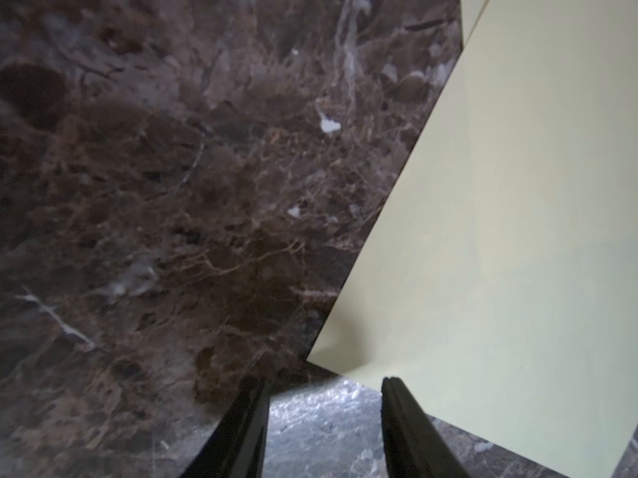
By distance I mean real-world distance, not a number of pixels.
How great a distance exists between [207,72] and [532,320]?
6.52 inches

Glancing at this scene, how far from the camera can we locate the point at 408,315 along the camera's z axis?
0.110m

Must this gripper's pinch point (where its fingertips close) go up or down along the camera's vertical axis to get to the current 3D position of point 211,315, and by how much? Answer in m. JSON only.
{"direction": "up", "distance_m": 0.026}

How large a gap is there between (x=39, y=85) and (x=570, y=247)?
210 millimetres

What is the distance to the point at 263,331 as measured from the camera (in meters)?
0.097

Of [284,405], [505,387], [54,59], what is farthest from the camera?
[505,387]

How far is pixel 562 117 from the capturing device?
118 mm

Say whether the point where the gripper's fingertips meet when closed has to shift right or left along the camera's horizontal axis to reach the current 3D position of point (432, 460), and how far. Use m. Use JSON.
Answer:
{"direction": "right", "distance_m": 0.024}

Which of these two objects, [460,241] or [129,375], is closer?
[129,375]

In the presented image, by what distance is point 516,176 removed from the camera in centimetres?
11.5

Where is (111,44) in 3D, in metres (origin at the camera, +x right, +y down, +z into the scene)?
(-0.060, -0.053, 0.079)

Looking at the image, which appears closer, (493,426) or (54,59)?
(54,59)

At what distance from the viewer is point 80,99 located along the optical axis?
0.258 feet

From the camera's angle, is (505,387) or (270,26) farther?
(505,387)

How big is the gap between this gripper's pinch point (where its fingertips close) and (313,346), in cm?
1.4

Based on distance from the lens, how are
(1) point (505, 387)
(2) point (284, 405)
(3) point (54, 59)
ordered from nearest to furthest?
(3) point (54, 59)
(2) point (284, 405)
(1) point (505, 387)

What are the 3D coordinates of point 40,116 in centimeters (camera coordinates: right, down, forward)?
(-7.9, -3.3, 7.7)

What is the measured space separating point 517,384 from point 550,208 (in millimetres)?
80

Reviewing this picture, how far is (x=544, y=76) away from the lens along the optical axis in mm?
113

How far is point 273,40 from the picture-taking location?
0.088 m

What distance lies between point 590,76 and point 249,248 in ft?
0.545

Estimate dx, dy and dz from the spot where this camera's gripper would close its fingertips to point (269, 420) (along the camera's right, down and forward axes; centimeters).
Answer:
(-2.0, 1.4, 0.6)

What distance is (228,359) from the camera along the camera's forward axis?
95mm

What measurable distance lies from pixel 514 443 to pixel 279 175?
0.165 m

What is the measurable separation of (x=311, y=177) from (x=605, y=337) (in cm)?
17.3

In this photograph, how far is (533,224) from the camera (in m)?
0.120

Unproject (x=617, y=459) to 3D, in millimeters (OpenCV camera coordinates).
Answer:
(172, 118, 150)
